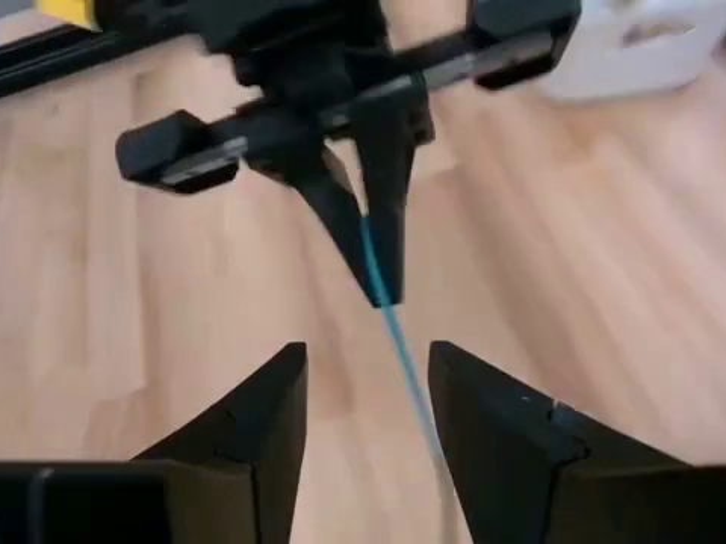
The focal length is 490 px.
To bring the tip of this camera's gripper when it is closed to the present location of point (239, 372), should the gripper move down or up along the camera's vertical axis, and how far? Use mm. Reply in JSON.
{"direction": "down", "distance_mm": 50}

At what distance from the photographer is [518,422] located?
0.071 m

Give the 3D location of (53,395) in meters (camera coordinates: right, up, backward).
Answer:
(-0.225, -0.090, -0.339)

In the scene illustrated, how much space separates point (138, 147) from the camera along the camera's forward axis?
19.5cm

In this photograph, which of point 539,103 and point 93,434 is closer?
point 93,434

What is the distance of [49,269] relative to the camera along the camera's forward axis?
1.313 ft

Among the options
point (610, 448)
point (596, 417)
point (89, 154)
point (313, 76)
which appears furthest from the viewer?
point (89, 154)

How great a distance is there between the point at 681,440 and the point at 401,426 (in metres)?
0.152

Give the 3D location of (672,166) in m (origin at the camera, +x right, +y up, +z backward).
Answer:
(0.223, 0.076, -0.370)

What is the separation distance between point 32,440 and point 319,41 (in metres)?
0.328

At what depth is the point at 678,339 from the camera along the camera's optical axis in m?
0.306

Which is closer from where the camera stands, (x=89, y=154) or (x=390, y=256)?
(x=390, y=256)

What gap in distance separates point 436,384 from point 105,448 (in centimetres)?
29.9

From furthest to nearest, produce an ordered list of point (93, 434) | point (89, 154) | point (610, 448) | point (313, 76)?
point (89, 154) → point (93, 434) → point (313, 76) → point (610, 448)

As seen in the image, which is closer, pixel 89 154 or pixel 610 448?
pixel 610 448

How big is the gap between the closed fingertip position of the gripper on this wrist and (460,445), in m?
0.027

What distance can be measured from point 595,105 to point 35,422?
492 mm

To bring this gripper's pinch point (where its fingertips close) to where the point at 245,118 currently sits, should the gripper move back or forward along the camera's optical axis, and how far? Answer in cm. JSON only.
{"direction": "forward", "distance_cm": 8.6}

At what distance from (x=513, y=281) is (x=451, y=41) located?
0.193 metres

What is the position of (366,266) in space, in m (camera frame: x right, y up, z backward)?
(0.001, 0.002, -0.194)

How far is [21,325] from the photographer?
1.228 ft

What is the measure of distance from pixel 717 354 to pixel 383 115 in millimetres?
254

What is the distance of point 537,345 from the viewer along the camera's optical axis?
315mm

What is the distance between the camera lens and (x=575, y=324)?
319 millimetres

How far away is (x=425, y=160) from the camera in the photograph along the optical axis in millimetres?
404

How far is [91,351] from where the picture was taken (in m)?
0.354

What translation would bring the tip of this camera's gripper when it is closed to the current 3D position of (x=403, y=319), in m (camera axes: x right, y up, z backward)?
(0.023, -0.013, -0.226)
